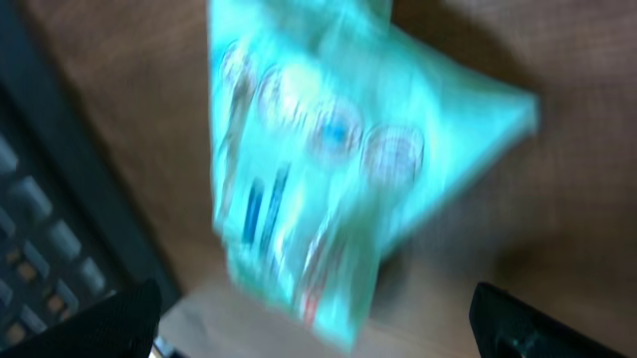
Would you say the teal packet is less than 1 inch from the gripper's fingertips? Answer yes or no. No.
